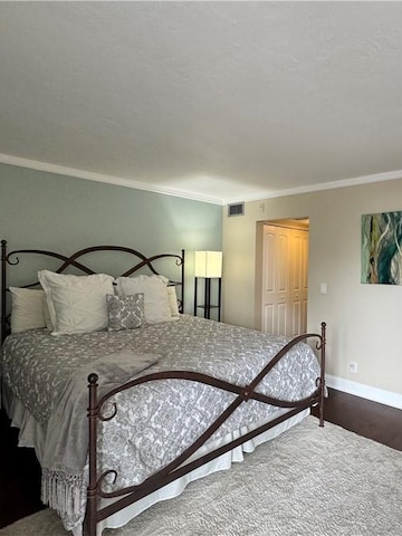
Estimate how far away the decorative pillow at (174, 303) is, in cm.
397.1
